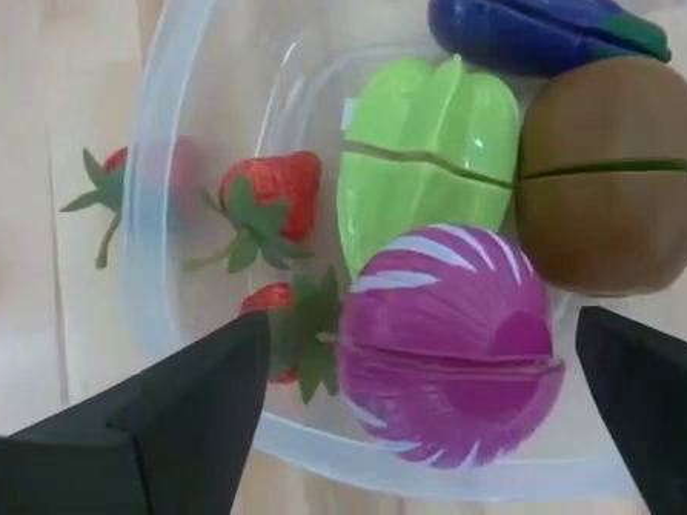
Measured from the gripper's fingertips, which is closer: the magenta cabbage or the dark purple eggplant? the magenta cabbage
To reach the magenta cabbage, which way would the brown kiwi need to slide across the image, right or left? left
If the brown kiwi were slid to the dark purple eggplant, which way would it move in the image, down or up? up
